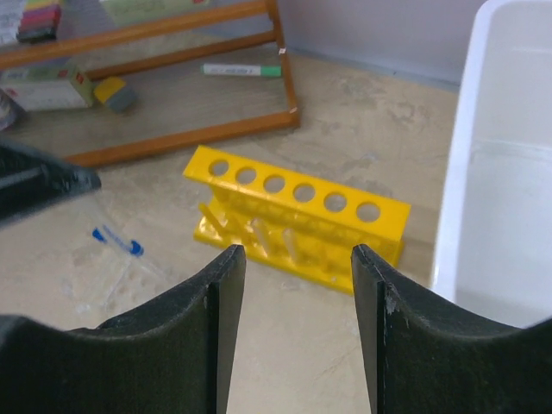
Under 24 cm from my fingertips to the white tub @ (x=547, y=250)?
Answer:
Nope.
